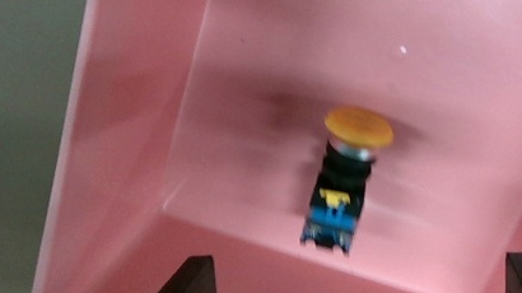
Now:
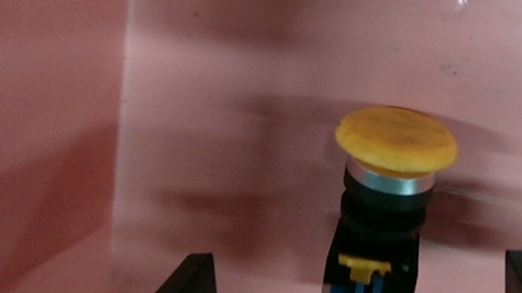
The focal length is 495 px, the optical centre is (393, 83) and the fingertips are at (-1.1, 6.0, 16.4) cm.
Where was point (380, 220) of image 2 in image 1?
[344, 172]
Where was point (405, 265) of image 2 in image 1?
[357, 199]
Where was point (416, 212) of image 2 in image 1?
[366, 169]
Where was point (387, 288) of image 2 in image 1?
[346, 211]
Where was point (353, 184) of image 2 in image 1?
[331, 150]
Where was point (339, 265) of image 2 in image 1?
[319, 195]
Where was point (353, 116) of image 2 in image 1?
[335, 111]
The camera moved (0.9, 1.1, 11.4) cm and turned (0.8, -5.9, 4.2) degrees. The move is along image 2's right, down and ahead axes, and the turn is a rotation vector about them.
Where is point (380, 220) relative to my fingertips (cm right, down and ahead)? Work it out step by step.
In image 1: (344, 172)
Lens distortion: small
With the camera's turn undone = (344, 172) rotated by (-0.8, 5.9, -4.2) degrees = (402, 180)
Shift in y = 180 − 220 = -40 px
Pixels from centre = 180 − 83 = 97 px
Depth = (focal length × move down − pixels from centre × move ahead) ÷ shift = (495 × 1.1 − 97 × 11.4) ÷ (-40) = (544.5 − 1105.8) ÷ (-40) = -561.3 ÷ (-40) = 14.0 cm
Right of the camera = (x − centre x) × depth ÷ focal length = (380 − 393) × 14.0 ÷ 495 = -0.4 cm
Down from the camera = (y − centre y) × depth ÷ focal length = (220 − 83) × 14.0 ÷ 495 = 3.9 cm
Offset = (right, down, depth) − fingertips = (-0.4, 3.9, 14.0) − (-1.1, 6.0, 16.4) = (0.7, -2.1, -2.4) cm
Would closing now pinch that exact spot? no
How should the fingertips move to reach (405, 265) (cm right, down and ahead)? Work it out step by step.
In image 1: (357, 199)
Lens distortion: small
With the camera's turn undone = (357, 199) rotated by (-0.8, 5.9, -4.2) degrees = (417, 207)
Shift in y = 207 − 265 = -58 px
Pixels from centre = 207 − 83 = 124 px
Depth = (focal length × move down − pixels from centre × move ahead) ÷ shift = (495 × 1.1 − 124 × 11.4) ÷ (-58) = (544.5 − 1413.6) ÷ (-58) = -869.1 ÷ (-58) = 15.0 cm
Right of the camera = (x − centre x) × depth ÷ focal length = (405 − 393) × 15.0 ÷ 495 = 0.4 cm
Down from the camera = (y − centre y) × depth ÷ focal length = (265 − 83) × 15.0 ÷ 495 = 5.5 cm
Offset = (right, down, depth) − fingertips = (0.4, 5.5, 15.0) − (-1.1, 6.0, 16.4) = (1.5, -0.5, -1.4) cm
Would closing now pinch that exact spot? yes
